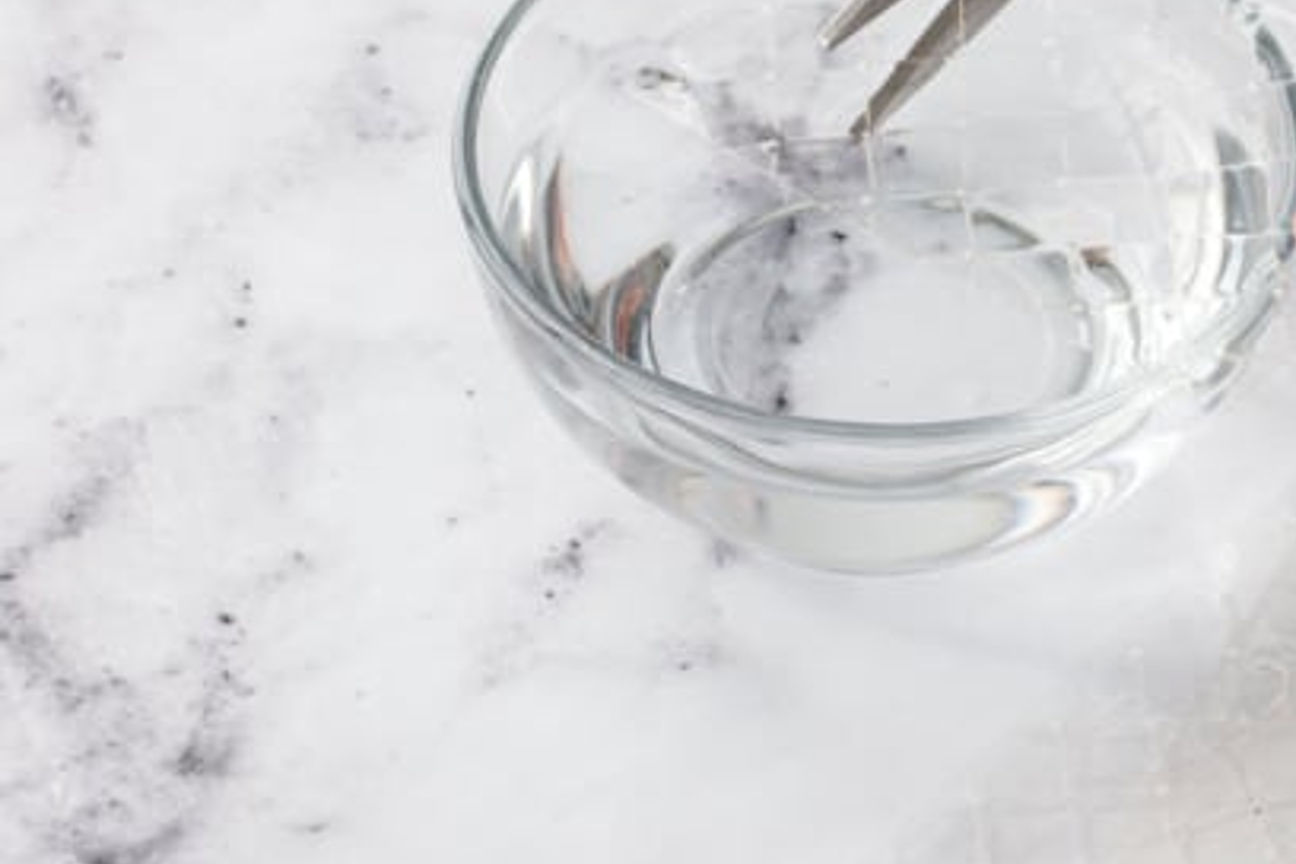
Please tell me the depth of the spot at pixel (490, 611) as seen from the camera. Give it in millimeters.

804

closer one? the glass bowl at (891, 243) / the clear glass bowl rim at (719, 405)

clear glass bowl rim

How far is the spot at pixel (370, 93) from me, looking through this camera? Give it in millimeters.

885

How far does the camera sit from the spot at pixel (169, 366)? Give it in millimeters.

837

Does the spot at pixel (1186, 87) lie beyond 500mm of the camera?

yes

